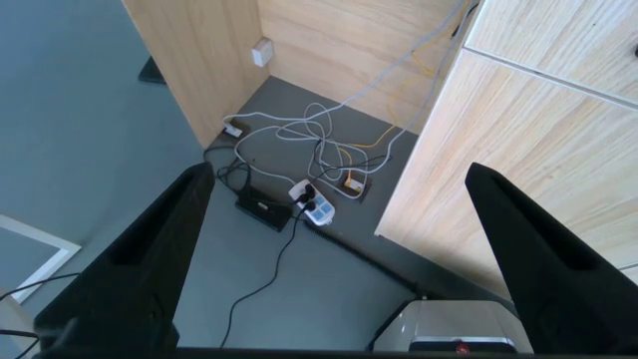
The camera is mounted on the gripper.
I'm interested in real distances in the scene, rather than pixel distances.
<question>Please estimate how far pixel (220, 307) lies from pixel (443, 250). Round it.</question>
<answer>About 26 inches.</answer>
<question>Please estimate how far pixel (128, 41) lies from the white power strip at (319, 204). Round it.</question>
<answer>About 46 inches.</answer>
<question>Please estimate how far pixel (565, 160) lies from pixel (277, 137). Round it.</question>
<answer>About 36 inches.</answer>
